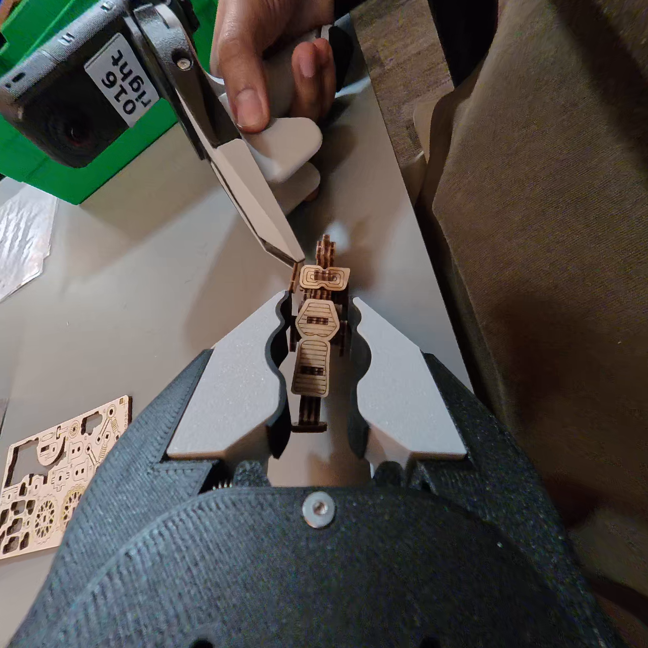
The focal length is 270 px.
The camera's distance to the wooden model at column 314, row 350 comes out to 11.9 cm.
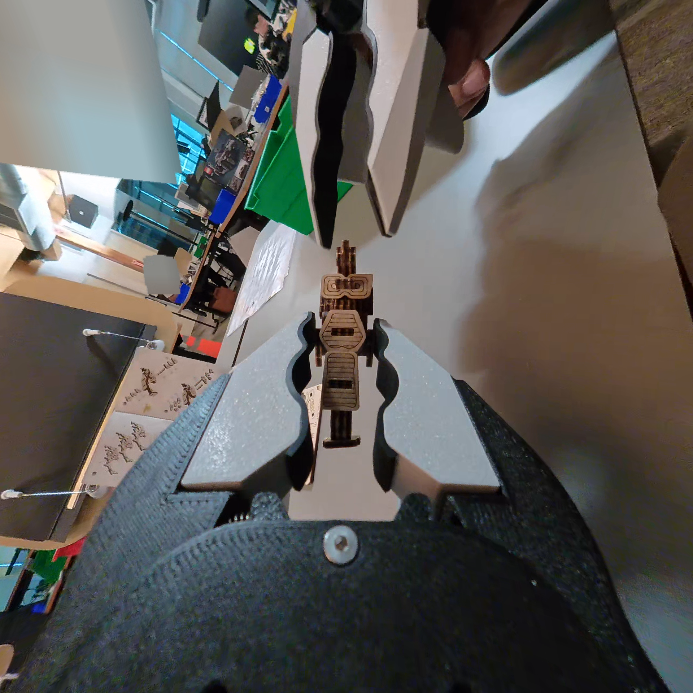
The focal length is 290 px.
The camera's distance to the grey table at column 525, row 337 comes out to 15.0 cm.
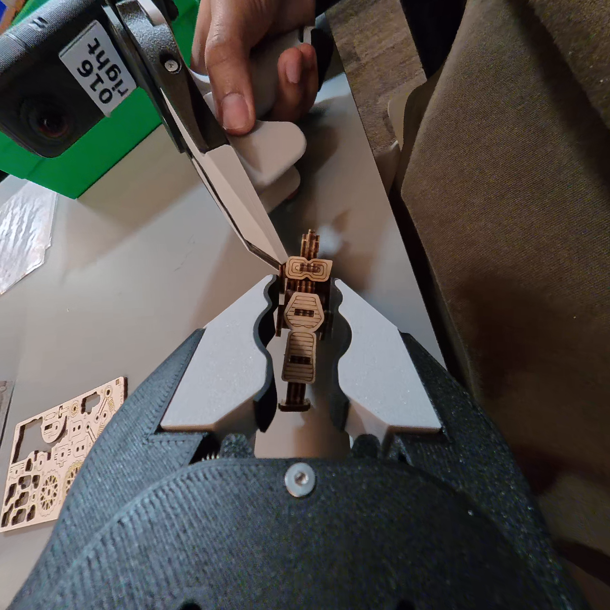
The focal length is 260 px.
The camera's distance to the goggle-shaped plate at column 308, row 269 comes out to 13.2 cm.
